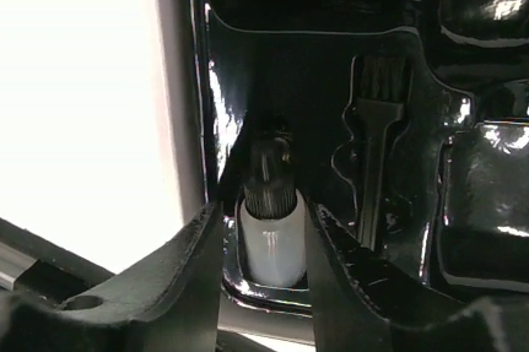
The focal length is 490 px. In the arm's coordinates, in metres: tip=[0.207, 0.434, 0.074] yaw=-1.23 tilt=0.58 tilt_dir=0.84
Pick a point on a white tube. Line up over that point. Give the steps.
White tube: at (274, 253)
Where the gripper would land: (269, 207)
Offset right in the picture ≈ 0.001 m
Offset up in the picture ≈ -0.017 m
Picture right, in the arm's axes = (cos(yaw), sin(yaw)) = (cos(-1.23), sin(-1.23)) = (0.334, -0.942)
Picture up, in the arm's axes = (-sin(yaw), cos(yaw)) = (0.942, 0.334)
Move = offset right × picture right + offset up × picture up = 0.001 × (0.334, -0.942) + (-0.017) × (0.942, 0.334) = (-0.016, -0.007) m
Target = tip + move = (0.207, 0.434) + (-0.016, -0.007) = (0.191, 0.427) m
Length of the move = √((-0.016)² + (-0.007)²) = 0.017 m
Lined up before moving (within 0.02 m)? 0.017 < 0.02, so yes
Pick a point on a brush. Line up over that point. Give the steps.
Brush: at (376, 145)
Where the gripper would land: (269, 207)
Offset right in the picture ≈ 0.031 m
Offset up in the picture ≈ 0.022 m
Picture right, in the arm's axes = (cos(yaw), sin(yaw)) = (cos(-1.23), sin(-1.23)) = (0.334, -0.942)
Picture up, in the arm's axes = (-sin(yaw), cos(yaw)) = (0.942, 0.334)
Move = offset right × picture right + offset up × picture up = 0.031 × (0.334, -0.942) + 0.022 × (0.942, 0.334) = (0.031, -0.022) m
Target = tip + move = (0.207, 0.434) + (0.031, -0.022) = (0.238, 0.412) m
Length of the move = √(0.031² + (-0.022)²) = 0.038 m
Lined up before moving (within 0.02 m)? 0.038 ≥ 0.02, so no
